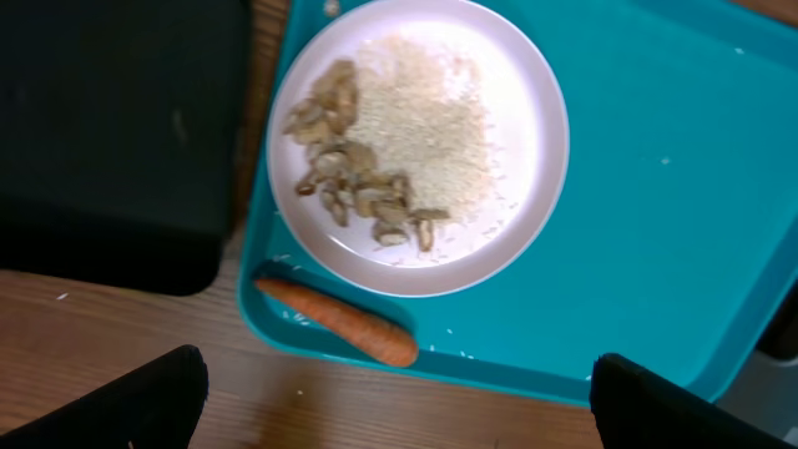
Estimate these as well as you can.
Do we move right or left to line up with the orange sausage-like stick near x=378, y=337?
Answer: Left.
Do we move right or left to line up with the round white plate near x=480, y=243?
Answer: Right.
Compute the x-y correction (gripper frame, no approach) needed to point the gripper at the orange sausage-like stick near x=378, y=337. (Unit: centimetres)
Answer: 1.5cm left / 12.3cm down.
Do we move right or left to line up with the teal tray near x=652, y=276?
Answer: Right.
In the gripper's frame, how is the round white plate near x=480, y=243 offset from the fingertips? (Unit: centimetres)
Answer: 5.8cm right / 6.8cm down / 18.5cm forward.
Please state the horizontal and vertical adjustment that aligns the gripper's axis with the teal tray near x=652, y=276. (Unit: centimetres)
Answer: 20.2cm right / 10.5cm down.
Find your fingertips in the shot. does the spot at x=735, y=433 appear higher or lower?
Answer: Lower.
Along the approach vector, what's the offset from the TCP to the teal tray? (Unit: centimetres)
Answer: Approximately 20.0cm.
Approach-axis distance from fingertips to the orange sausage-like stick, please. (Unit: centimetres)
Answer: Approximately 15.0cm.
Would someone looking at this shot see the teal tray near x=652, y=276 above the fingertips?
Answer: Yes.
